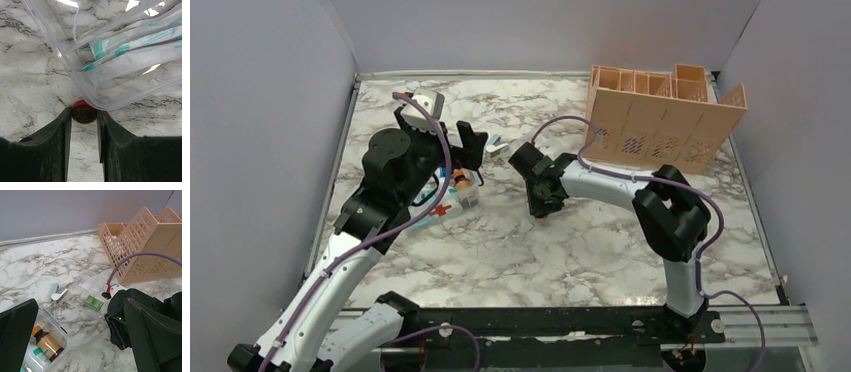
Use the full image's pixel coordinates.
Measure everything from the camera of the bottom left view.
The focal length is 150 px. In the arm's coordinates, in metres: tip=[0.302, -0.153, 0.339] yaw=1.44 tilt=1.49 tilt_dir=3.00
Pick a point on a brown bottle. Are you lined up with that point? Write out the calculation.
Brown bottle: pixel (47, 343)
Spot straight below the gripper: (65, 355)
Error right in the picture ≈ -0.048 m
Error up in the picture ≈ 0.023 m
Picture right, in the arm's axes = (cos(yaw), sin(yaw)) = (cos(1.44), sin(1.44)) = (0.130, 0.991)
Picture up, in the arm's axes = (-sin(yaw), cos(yaw)) = (-0.991, 0.130)
Move = error right × picture right + error up × picture up = -0.048 × (0.130, 0.991) + 0.023 × (-0.991, 0.130) = (-0.029, -0.045) m
Goal = tip + move = (0.302, -0.153) + (-0.029, -0.045) = (0.273, -0.198) m
Length of the move = √((-0.029)² + (-0.045)²) = 0.054 m
Lined up (within 0.02 m)? 0.054 ≥ 0.02, so no
